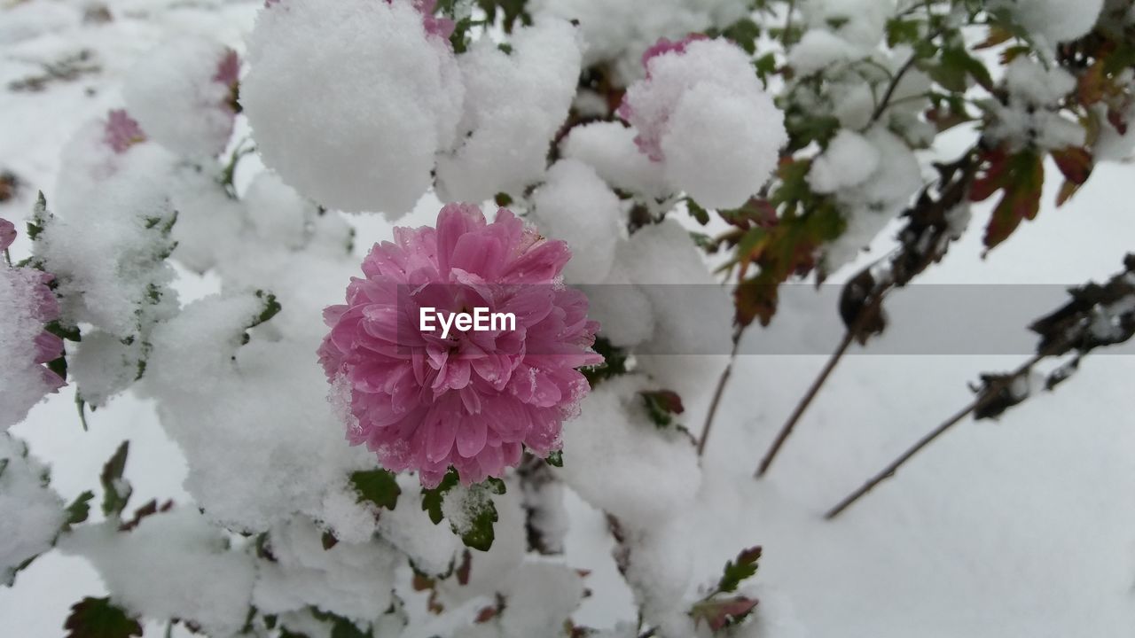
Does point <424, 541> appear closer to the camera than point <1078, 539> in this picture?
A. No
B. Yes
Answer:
B
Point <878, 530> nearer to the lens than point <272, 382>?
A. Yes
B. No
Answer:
B
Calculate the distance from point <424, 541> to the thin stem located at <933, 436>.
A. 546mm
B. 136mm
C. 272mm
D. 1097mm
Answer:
B
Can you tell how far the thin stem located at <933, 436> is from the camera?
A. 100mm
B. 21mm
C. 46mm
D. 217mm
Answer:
D
